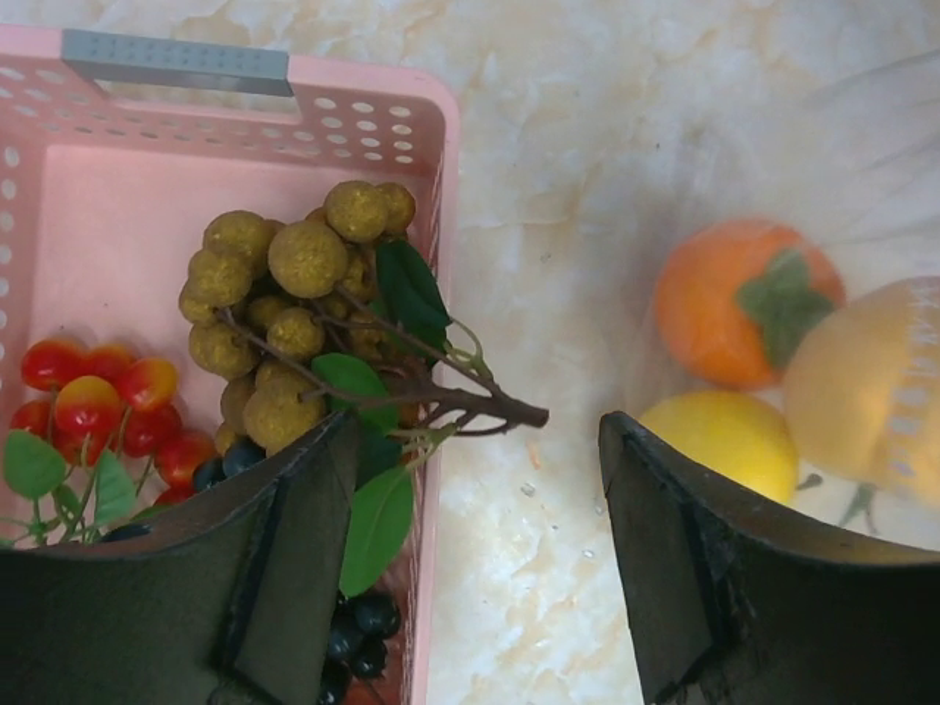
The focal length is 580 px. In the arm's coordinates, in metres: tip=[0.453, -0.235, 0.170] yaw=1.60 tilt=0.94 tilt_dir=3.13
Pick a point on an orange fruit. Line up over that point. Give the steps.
Orange fruit: at (742, 298)
Spot straight below the gripper: (479, 423)
Offset right in the picture ≈ 0.113 m
Offset up in the picture ≈ 0.048 m
Picture right, in the arm's axes = (cos(yaw), sin(yaw)) = (cos(1.60), sin(1.60)) = (-0.029, 1.000)
Picture up, in the arm's axes = (-sin(yaw), cos(yaw)) = (-1.000, -0.029)
Move = offset right × picture right + offset up × picture up = 0.113 × (-0.029, 1.000) + 0.048 × (-1.000, -0.029) = (-0.051, 0.112) m
New position = tip + move = (0.453, -0.235) + (-0.051, 0.112) = (0.402, -0.123) m
Distance to move = √((-0.051)² + 0.112²) = 0.123 m
Already lined up (within 0.02 m)? 0.123 ≥ 0.02, so no
